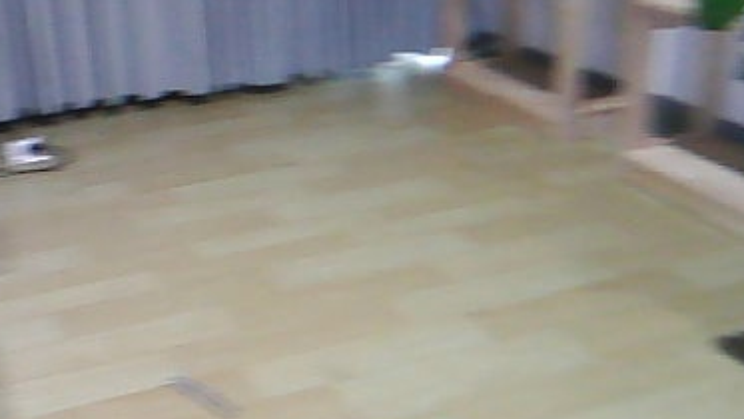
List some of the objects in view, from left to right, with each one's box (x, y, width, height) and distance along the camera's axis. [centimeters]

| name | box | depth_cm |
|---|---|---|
| white power strip | [0, 136, 62, 34] | 300.9 |
| wooden shelf | [445, 58, 117, 64] | 326.5 |

